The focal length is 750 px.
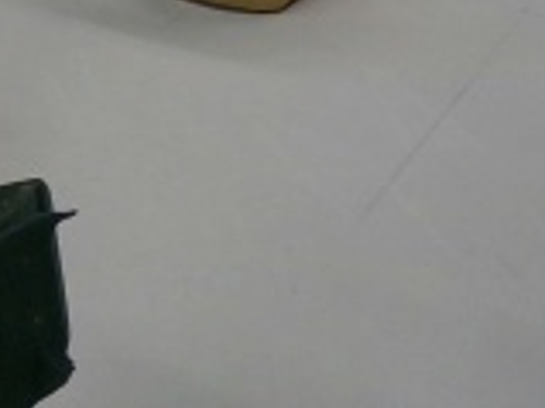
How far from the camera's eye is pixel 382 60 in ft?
0.840

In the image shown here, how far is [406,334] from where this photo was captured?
165 millimetres

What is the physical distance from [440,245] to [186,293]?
63 mm

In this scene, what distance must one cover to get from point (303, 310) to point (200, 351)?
0.025 metres

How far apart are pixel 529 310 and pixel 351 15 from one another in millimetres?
154

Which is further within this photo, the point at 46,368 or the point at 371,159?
the point at 371,159

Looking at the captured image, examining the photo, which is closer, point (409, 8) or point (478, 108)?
point (478, 108)

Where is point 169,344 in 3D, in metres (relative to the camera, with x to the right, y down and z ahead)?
(-0.022, 0.031, 0.171)

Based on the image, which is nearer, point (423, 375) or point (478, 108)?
point (423, 375)

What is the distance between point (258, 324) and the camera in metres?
0.172

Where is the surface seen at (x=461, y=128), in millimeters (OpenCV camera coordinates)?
(58, -23, 222)

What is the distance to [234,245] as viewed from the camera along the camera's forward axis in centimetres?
19.3

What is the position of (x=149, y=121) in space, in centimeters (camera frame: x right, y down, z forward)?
(-3.7, -2.6, 23.9)

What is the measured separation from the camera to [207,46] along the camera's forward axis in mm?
273

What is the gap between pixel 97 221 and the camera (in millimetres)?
205

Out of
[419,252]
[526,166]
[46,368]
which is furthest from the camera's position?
[526,166]

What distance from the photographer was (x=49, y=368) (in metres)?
0.086

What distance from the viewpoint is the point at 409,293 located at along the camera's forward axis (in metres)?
0.175

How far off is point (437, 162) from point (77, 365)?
0.357 feet

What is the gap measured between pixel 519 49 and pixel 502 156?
64mm

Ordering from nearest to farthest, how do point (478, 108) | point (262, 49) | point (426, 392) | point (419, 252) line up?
1. point (426, 392)
2. point (419, 252)
3. point (478, 108)
4. point (262, 49)

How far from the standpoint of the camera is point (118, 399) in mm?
161

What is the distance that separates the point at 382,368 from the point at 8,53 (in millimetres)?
192
